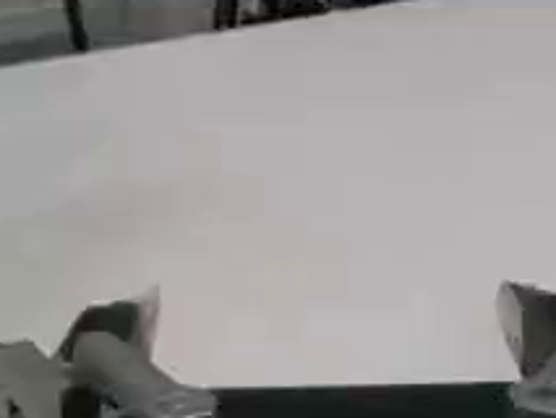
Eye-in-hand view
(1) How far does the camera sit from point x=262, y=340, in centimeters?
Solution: 35.8 cm
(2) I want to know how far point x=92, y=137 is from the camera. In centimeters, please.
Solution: 57.4 cm
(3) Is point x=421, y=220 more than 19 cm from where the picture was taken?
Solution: yes
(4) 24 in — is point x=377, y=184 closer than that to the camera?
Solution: yes
